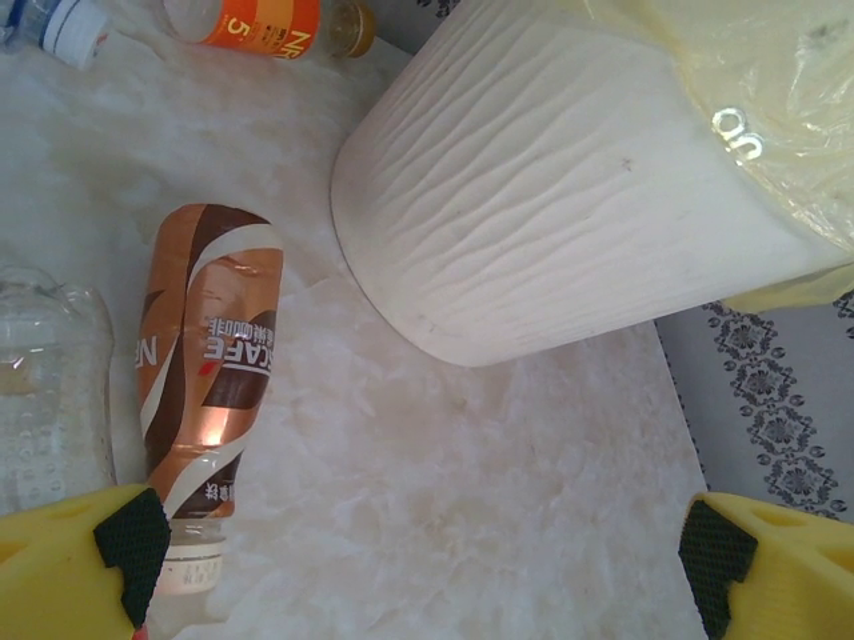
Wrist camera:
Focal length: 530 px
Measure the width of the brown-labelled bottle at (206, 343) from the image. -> 4.9 centimetres
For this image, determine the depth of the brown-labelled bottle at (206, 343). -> 21.9 centimetres
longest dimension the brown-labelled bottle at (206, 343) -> 16.2 centimetres
